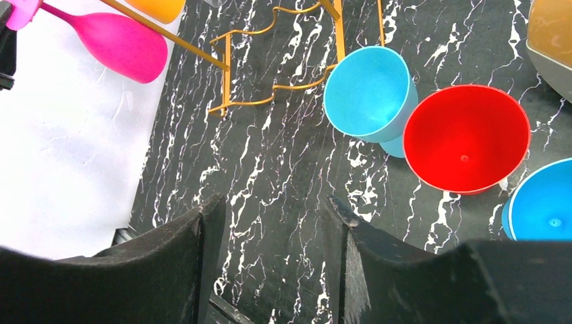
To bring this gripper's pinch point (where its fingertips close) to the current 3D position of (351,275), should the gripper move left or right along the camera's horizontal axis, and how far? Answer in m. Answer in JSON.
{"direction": "right", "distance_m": 0.026}

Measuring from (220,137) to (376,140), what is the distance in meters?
0.40

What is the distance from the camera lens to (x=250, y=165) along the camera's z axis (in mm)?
557

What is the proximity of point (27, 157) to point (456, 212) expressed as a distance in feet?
2.63

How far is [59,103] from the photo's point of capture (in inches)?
24.74

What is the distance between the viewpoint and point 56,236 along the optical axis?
689mm

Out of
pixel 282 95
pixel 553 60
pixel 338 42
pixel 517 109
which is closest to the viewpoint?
pixel 517 109

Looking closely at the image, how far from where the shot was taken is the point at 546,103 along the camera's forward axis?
1.053ft

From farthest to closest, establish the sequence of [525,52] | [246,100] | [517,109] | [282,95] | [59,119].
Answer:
1. [59,119]
2. [246,100]
3. [282,95]
4. [525,52]
5. [517,109]

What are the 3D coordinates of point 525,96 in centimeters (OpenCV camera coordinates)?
(27.5, -7.9, 33.2)

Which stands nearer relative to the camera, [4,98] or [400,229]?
[400,229]

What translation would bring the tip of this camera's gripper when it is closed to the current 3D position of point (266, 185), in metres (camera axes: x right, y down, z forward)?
(-0.029, 0.020, 0.380)

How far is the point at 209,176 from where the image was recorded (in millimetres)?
619

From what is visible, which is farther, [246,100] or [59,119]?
[59,119]

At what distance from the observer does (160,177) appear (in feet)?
2.37

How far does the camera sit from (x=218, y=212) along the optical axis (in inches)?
5.07

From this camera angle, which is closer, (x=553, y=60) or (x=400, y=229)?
(x=553, y=60)

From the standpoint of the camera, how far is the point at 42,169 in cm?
63.4

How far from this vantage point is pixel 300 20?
1.751 ft

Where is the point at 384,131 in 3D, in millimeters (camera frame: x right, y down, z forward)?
(87, -30, 261)

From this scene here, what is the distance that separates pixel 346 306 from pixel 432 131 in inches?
9.00

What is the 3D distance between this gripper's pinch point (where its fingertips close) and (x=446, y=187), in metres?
0.15

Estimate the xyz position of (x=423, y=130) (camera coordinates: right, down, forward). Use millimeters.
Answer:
(122, -31, 259)

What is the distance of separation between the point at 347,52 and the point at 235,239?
38.6cm

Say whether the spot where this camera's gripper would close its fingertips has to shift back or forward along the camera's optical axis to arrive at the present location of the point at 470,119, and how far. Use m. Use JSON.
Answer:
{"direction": "forward", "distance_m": 0.113}

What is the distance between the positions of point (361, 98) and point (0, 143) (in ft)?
2.29

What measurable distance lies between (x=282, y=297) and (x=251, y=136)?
294mm
